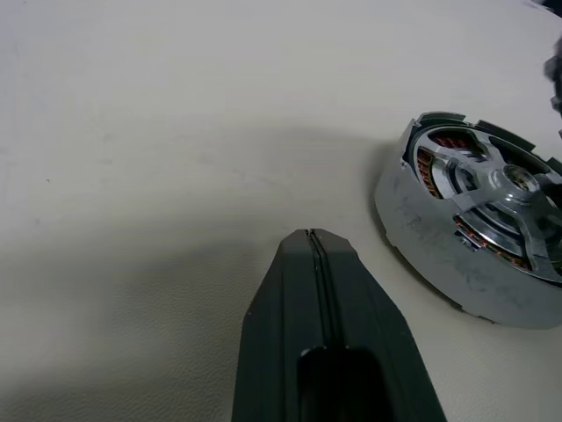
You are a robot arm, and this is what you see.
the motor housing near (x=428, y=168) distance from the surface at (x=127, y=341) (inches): 4.6
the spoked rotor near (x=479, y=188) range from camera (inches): 5.0
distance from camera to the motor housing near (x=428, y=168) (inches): 5.2
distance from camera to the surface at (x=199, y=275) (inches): 4.2
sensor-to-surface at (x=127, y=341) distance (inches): 3.5
